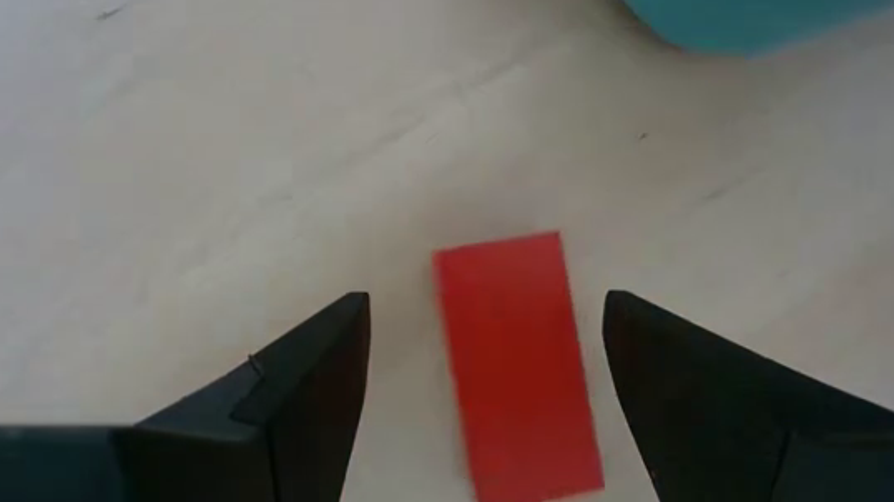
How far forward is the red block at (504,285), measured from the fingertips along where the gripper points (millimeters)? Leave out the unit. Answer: 18
